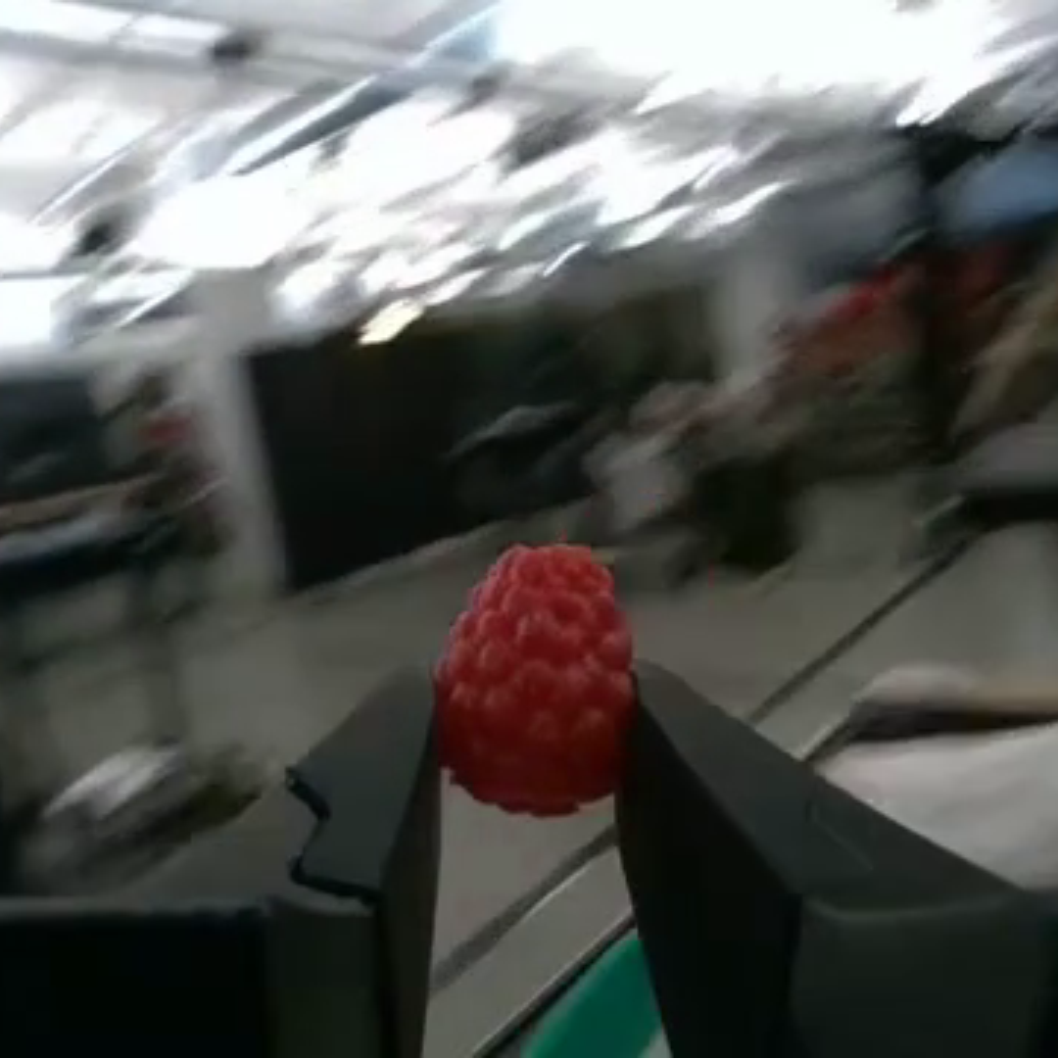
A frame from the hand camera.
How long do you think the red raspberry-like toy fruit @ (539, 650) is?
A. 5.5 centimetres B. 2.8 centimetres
B
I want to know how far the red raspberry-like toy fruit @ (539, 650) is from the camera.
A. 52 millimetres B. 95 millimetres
B
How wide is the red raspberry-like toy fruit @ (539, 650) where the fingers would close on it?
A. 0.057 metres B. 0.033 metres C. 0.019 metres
C
